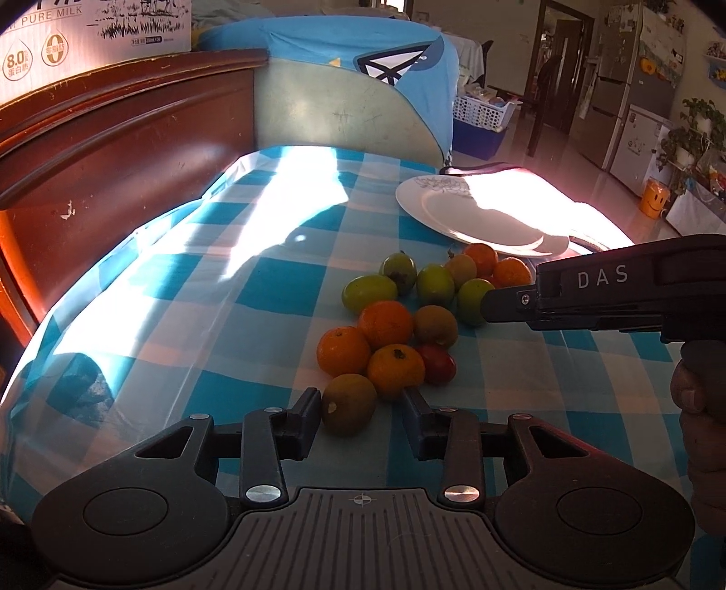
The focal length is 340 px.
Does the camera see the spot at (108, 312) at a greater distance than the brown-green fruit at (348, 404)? Yes.
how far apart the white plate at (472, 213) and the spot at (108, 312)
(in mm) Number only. 374
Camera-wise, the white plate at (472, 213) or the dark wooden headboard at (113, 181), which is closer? dark wooden headboard
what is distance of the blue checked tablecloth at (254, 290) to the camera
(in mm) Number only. 238
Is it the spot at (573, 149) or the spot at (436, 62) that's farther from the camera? spot at (573, 149)
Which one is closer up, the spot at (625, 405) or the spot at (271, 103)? spot at (625, 405)
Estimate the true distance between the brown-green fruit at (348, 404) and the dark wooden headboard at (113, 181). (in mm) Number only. 262
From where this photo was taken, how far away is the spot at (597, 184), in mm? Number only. 1910
